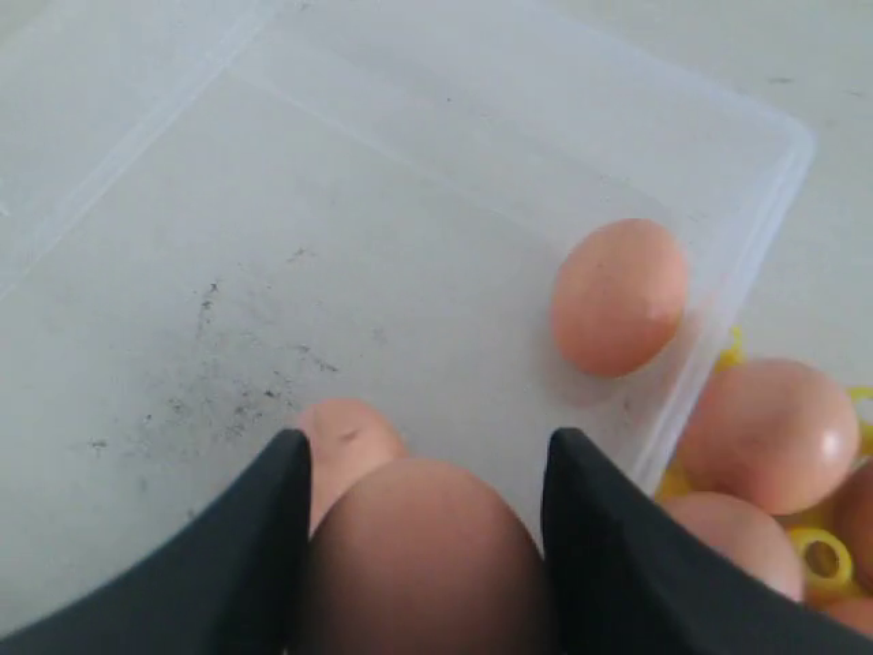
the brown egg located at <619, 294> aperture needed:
4.0 centimetres
